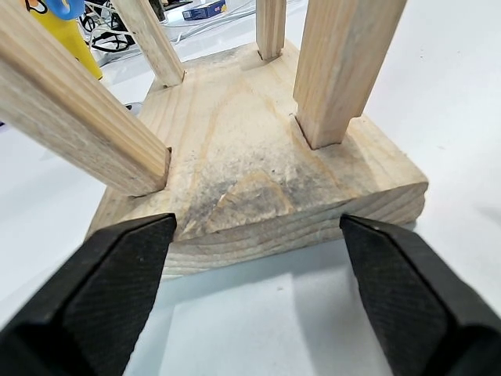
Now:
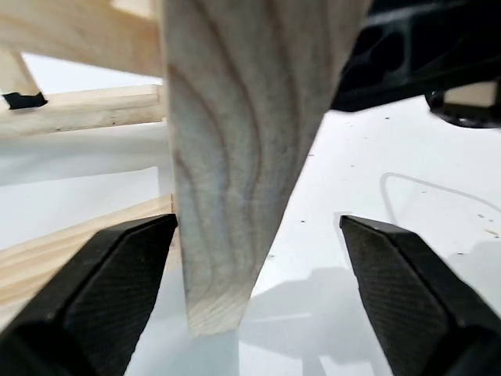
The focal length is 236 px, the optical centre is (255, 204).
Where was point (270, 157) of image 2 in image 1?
moved
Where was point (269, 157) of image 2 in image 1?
moved
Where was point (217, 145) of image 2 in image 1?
moved
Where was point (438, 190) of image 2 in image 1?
out of view
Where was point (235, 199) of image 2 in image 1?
moved
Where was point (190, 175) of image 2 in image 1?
moved
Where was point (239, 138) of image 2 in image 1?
moved
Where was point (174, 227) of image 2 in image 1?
on the gripper
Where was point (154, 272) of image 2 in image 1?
on the gripper
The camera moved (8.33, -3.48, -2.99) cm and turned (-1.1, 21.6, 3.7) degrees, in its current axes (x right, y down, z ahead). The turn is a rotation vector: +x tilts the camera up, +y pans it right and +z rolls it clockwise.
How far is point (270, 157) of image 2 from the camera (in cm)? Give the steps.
In image 1: it moved, so can't triangulate
Depth ≈ 6.1 cm
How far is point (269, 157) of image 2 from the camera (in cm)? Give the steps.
In image 1: it moved, so can't triangulate
Depth ≈ 6.1 cm
